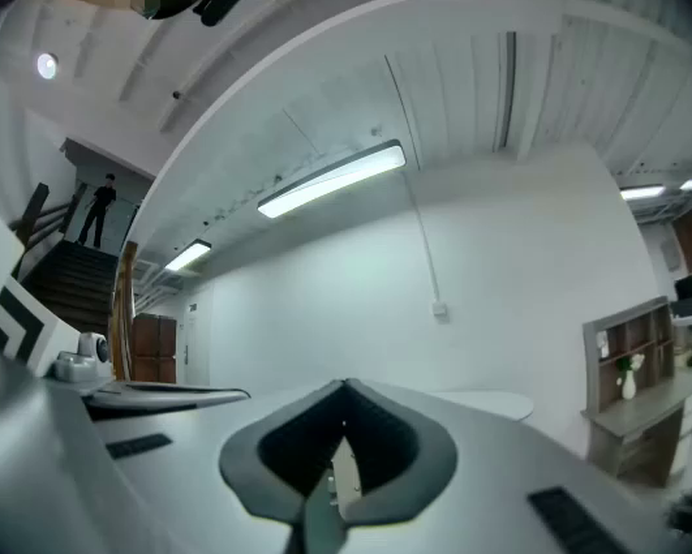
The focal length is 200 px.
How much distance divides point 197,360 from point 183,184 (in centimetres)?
283.0

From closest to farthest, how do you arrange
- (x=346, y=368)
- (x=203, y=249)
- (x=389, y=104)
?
(x=389, y=104) < (x=346, y=368) < (x=203, y=249)

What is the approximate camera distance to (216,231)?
249.0 cm

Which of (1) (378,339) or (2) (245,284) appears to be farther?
(2) (245,284)

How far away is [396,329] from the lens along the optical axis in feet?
5.195

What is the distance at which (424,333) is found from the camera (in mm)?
1482

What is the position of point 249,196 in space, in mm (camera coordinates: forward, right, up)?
(1967, -1067, 896)

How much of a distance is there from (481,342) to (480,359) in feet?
0.419

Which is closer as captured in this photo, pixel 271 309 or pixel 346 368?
pixel 346 368

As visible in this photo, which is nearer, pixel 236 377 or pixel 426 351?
pixel 426 351

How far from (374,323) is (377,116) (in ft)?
5.592

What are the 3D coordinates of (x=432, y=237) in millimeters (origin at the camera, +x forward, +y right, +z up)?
(1639, 758, 345)

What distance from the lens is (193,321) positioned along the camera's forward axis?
3.052 meters

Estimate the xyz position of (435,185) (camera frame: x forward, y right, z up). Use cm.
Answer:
(173.2, 88.0, 89.4)

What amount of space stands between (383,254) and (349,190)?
2.914ft

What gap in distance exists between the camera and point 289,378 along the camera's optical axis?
6.235ft

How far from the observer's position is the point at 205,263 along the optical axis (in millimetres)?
3300

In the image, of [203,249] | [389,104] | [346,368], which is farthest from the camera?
[203,249]

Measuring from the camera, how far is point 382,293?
67.41 inches

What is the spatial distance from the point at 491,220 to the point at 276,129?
192.3 centimetres

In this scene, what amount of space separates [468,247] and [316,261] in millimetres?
1496

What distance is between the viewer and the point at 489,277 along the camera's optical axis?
4.455ft

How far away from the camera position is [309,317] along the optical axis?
1.983 meters
